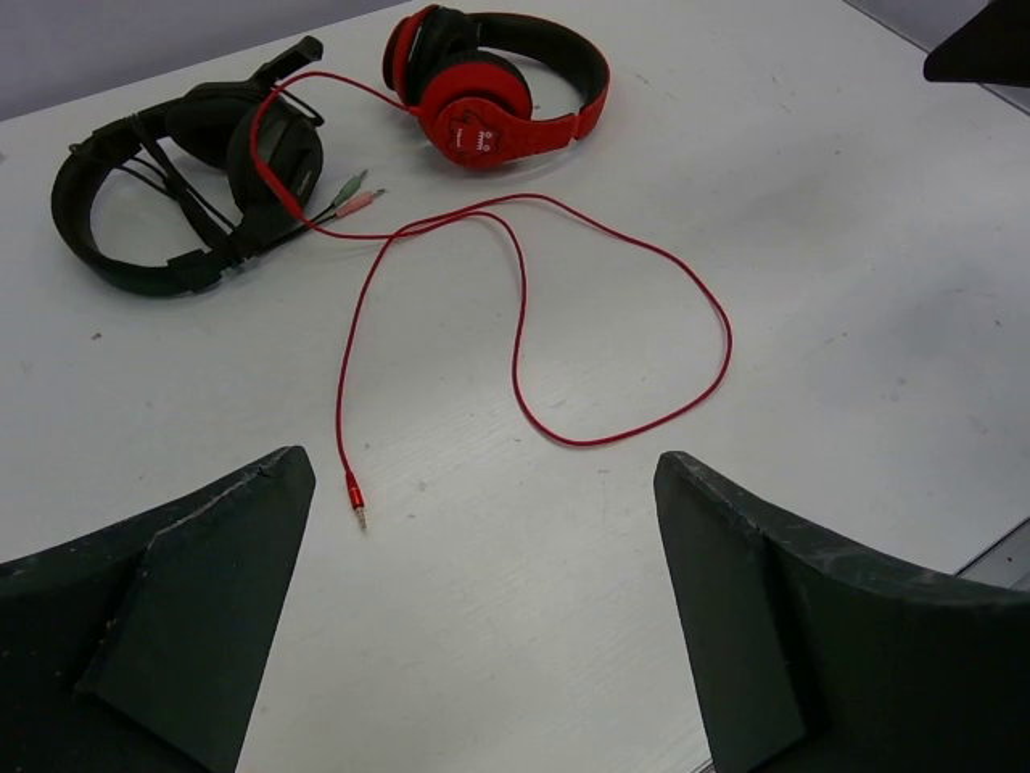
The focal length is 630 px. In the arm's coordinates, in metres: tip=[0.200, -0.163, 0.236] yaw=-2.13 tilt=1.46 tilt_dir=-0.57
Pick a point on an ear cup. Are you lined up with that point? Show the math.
Ear cup: at (470, 73)
Where the gripper would land, going straight down: (479, 650)
Offset right in the image ≈ -0.016 m
Offset up in the image ≈ 0.382 m
Image right, in the arm's axes = (cos(yaw), sin(yaw)) = (cos(-2.13), sin(-2.13)) = (-0.531, -0.848)
Image up, in the arm's axes = (-sin(yaw), cos(yaw)) = (0.848, -0.531)
Move = offset right × image right + offset up × image up = -0.016 × (-0.531, -0.848) + 0.382 × (0.848, -0.531) = (0.332, -0.189) m
Target = tip + move = (0.200, -0.163) + (0.332, -0.189) = (0.532, -0.352) m
Length of the move = √(0.332² + (-0.189)²) = 0.382 m
Lined up (within 0.02 m)? 0.382 ≥ 0.02, so no
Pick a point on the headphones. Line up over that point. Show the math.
Headphones: at (205, 121)
Where the gripper would land, going straight down: (479, 650)
Offset right in the image ≈ -0.212 m
Offset up in the image ≈ 0.353 m
Image right, in the arm's axes = (cos(yaw), sin(yaw)) = (cos(-2.13), sin(-2.13)) = (-0.531, -0.848)
Image up, in the arm's axes = (-sin(yaw), cos(yaw)) = (0.848, -0.531)
Move = offset right × image right + offset up × image up = -0.212 × (-0.531, -0.848) + 0.353 × (0.848, -0.531) = (0.412, -0.008) m
Target = tip + move = (0.200, -0.163) + (0.412, -0.008) = (0.612, -0.171) m
Length of the move = √(0.412² + (-0.008)²) = 0.412 m
Lined up to begin with (within 0.02 m)? 0.412 ≥ 0.02, so no
